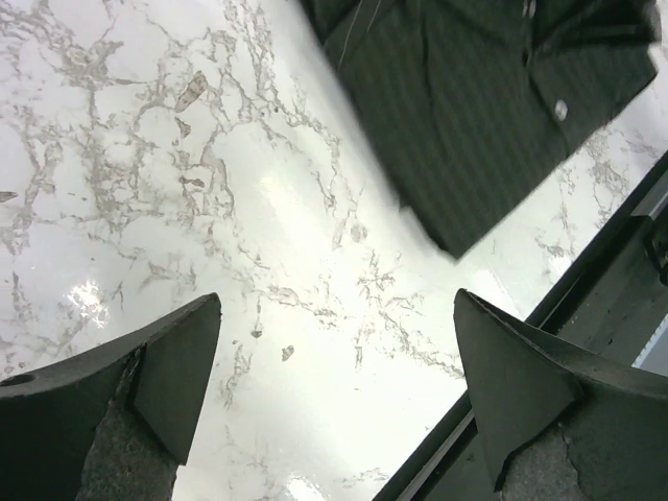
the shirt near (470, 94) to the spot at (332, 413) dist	24.2 centimetres
